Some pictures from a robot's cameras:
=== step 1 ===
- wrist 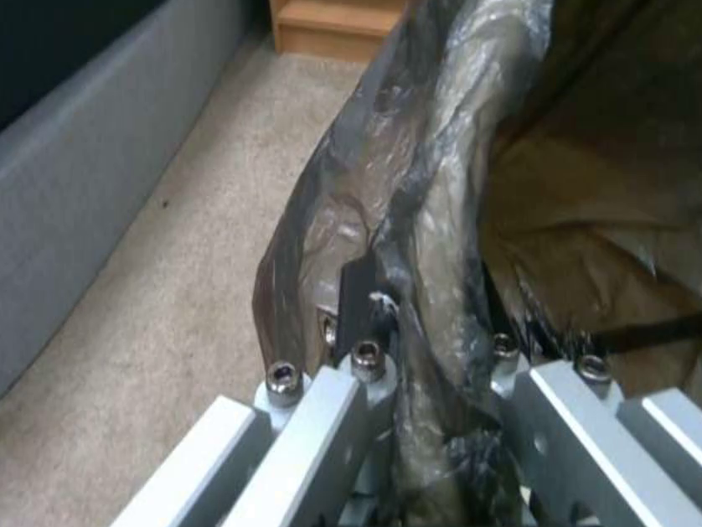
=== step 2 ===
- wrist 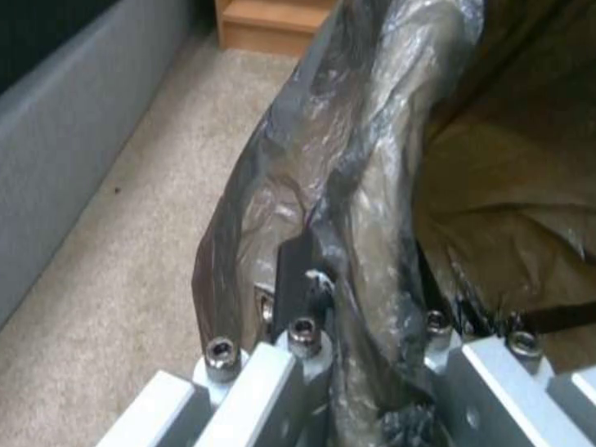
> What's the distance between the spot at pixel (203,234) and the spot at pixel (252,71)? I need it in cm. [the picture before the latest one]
Around 36 centimeters.
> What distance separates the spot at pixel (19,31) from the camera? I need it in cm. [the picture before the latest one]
42 centimeters from the camera.
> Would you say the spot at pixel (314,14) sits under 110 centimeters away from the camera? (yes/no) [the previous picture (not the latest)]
yes
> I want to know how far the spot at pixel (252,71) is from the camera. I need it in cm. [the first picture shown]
I'd say 83 centimeters.
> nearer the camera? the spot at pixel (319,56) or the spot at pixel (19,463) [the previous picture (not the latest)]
Looks like the spot at pixel (19,463).
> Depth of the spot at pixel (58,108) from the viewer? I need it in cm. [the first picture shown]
Roughly 46 centimeters.
